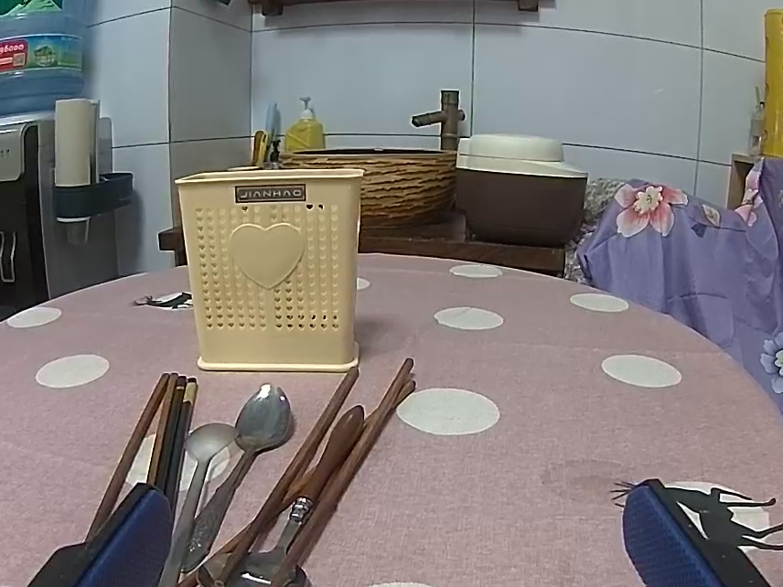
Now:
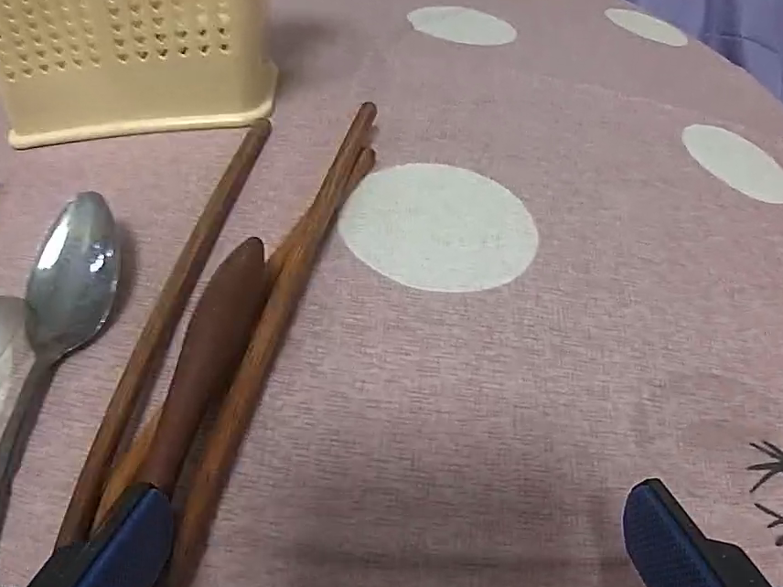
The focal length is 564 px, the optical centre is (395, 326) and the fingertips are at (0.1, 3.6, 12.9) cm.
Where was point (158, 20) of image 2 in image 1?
[300, 307]
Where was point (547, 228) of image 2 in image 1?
[504, 411]
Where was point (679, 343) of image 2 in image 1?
[573, 450]
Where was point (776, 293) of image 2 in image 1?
[644, 427]
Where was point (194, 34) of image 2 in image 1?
[319, 317]
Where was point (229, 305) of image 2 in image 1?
[348, 428]
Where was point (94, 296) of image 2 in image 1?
[279, 426]
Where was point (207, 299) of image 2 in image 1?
[336, 429]
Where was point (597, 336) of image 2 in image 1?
[525, 449]
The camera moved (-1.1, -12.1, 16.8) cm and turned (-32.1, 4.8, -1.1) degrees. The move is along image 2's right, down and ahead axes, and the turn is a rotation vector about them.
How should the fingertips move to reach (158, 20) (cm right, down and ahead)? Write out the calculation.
Same point in image 1: (300, 307)
Lens distortion: too large to triangulate
Estimated depth ≈ 18.7 cm
Right of the camera ≈ -9.5 cm
Down from the camera ≈ -12.2 cm
Offset = (right, down, depth) - fingertips = (-9.5, -12.2, 18.7) - (0.1, 3.6, 12.9) = (-9.6, -15.8, 5.8) cm
Would closing now pinch that exact spot? no
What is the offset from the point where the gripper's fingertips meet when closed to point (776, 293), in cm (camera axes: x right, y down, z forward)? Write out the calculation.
Same point in image 1: (644, 427)
Lens distortion: too large to triangulate
Estimated depth ≈ 19.3 cm
Right of the camera ≈ 15.6 cm
Down from the camera ≈ -1.4 cm
Offset = (right, down, depth) - fingertips = (15.6, -1.4, 19.3) - (0.1, 3.6, 12.9) = (15.5, -5.0, 6.4) cm
Would closing now pinch that exact spot? no
